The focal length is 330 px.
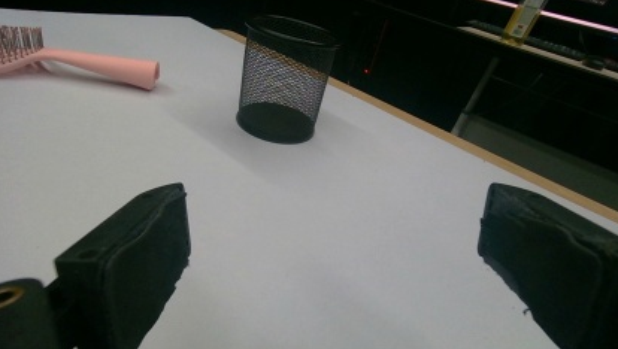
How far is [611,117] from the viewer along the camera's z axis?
1.348 metres

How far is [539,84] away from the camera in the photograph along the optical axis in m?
1.459

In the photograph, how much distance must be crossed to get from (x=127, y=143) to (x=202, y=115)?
0.279ft

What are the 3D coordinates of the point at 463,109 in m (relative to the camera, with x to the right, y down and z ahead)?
(0.755, -0.317, 1.583)

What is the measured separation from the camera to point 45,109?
0.883 feet

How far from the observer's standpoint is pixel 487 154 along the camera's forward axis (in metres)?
0.476

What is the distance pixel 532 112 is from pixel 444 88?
0.404 meters

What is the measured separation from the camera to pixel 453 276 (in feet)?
0.721

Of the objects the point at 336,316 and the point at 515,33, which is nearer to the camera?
the point at 336,316

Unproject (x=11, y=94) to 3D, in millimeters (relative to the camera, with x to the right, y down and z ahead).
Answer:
(-256, -69, 275)

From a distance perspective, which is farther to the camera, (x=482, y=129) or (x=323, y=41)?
(x=482, y=129)

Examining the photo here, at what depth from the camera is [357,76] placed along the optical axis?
6.645 ft

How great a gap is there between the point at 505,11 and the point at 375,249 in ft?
5.101

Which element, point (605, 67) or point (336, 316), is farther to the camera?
point (605, 67)

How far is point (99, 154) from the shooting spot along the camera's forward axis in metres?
0.239

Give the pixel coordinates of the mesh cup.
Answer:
[287, 79]

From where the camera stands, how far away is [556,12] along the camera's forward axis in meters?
1.274

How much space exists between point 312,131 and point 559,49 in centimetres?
132.8

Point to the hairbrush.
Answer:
[73,58]
